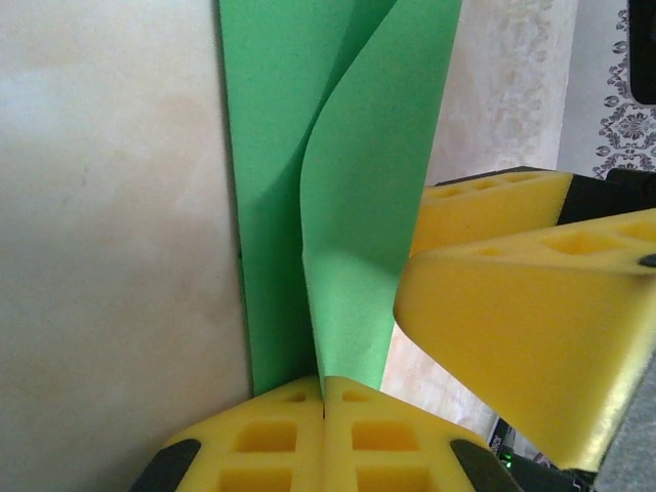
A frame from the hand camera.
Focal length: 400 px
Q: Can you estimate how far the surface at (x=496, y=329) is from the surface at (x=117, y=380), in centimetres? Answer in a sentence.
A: The distance from the surface at (x=117, y=380) to the surface at (x=496, y=329) is 5.9 centimetres.
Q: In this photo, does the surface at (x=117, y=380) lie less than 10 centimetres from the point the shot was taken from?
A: Yep.
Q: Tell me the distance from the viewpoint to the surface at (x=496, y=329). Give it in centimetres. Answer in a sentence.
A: Relative to the camera, the surface at (x=496, y=329) sits at a depth of 6.5 centimetres.
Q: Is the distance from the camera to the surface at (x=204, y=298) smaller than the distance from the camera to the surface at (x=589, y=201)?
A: Yep.
